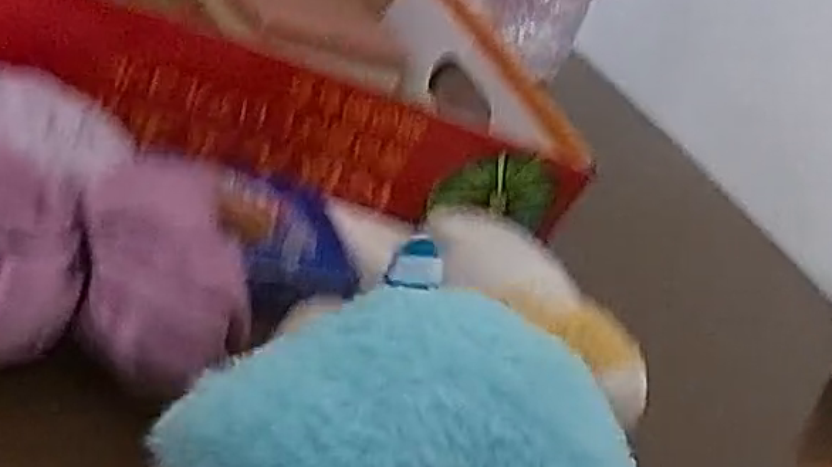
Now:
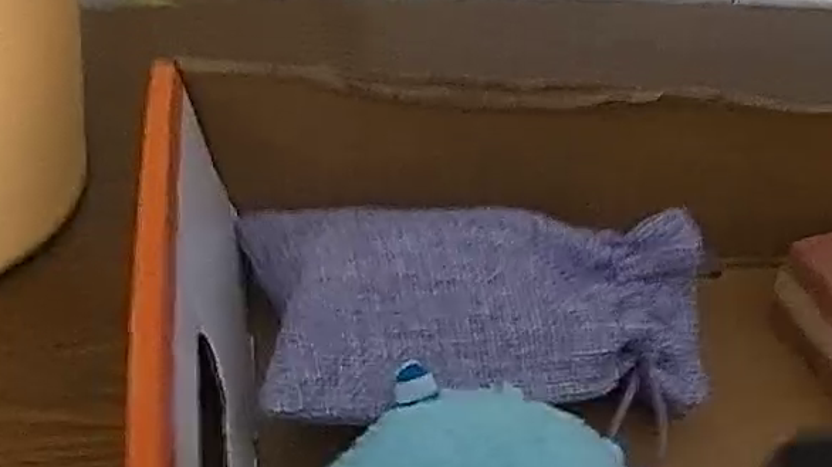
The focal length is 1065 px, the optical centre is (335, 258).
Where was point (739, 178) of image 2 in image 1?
out of view
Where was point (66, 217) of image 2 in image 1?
out of view
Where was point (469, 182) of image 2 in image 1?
out of view
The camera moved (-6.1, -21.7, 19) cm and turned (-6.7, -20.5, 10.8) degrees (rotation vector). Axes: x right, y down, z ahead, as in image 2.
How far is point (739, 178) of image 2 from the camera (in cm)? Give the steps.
In image 1: out of view, so can't triangulate
Depth by eye ≈ 33.6 cm
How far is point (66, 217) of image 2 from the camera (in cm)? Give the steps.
In image 1: out of view, so can't triangulate
Depth by eye ≈ 34.1 cm
